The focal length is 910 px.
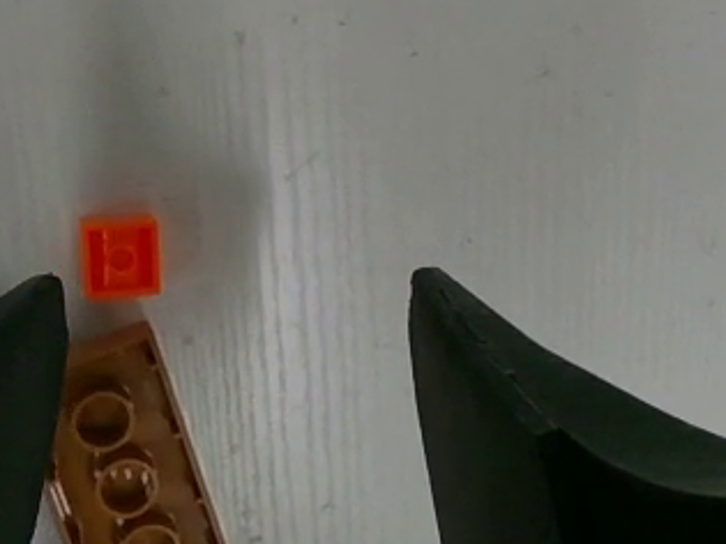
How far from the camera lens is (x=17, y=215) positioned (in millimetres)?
184

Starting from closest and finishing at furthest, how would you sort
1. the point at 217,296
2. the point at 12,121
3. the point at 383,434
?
the point at 12,121, the point at 217,296, the point at 383,434

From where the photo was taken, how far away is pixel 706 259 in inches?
9.66

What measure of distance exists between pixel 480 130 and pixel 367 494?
0.091m

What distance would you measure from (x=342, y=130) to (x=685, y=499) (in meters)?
0.155

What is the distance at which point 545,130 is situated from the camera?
22.1 centimetres

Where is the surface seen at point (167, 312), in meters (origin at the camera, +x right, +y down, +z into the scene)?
(-0.043, 0.009, 0.200)

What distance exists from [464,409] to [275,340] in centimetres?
10.4

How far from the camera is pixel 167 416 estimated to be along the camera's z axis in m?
0.196

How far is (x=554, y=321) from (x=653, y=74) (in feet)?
0.215

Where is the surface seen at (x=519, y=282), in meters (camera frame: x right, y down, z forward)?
(0.038, 0.002, 0.228)

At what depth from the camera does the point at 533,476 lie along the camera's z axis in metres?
0.083

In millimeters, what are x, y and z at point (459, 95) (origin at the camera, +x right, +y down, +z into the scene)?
(22, -41, 212)

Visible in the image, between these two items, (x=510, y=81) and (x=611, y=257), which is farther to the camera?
(x=611, y=257)

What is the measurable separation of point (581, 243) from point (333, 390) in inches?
2.82

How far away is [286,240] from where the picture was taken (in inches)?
8.10

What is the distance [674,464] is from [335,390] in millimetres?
146

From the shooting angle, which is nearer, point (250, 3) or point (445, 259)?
point (250, 3)

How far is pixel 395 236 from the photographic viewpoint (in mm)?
214

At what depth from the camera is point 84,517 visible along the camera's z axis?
195 millimetres

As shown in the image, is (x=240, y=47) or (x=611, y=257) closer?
(x=240, y=47)

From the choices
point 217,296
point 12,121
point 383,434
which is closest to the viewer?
point 12,121

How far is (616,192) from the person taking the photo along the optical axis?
0.232 meters
